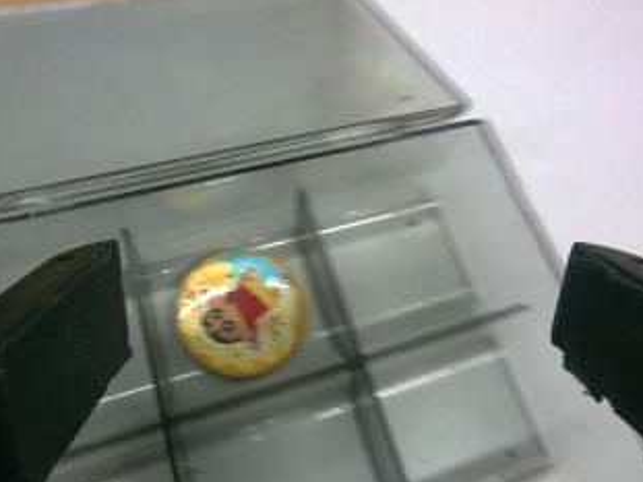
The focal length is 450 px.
Of the spot at pixel [251, 412] and the spot at pixel [472, 160], the one in front from the camera's view is the spot at pixel [251, 412].
Comparing the spot at pixel [501, 431] and the spot at pixel [550, 267], the smaller distance from the camera belongs to the spot at pixel [501, 431].
Along the camera's viewing axis, the spot at pixel [509, 230] is 19.2cm out.
The spot at pixel [300, 54] has a depth from the camera of 20.5cm.
The spot at pixel [553, 418] lies at roughly 16.6cm from the camera.
The straight-line distance between the spot at pixel [300, 54] and the spot at pixel [472, 160] is 9.1cm.
